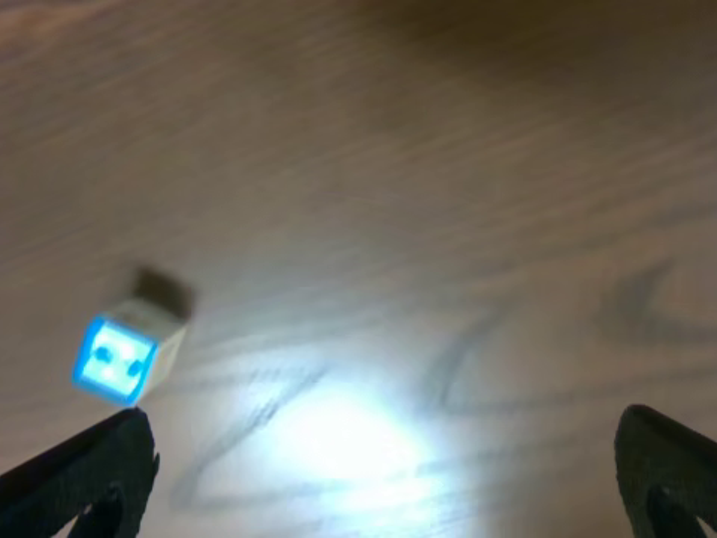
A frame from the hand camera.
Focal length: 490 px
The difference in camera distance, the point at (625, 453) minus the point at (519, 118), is -11.1 cm.
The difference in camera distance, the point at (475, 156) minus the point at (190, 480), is -4.2 cm.
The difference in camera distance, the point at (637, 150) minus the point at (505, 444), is -3.0 cm.
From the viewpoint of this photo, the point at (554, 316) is 21.4 cm away.
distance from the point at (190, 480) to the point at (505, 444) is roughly 15.7 cm
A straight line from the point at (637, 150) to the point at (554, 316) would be 7.9 cm long.
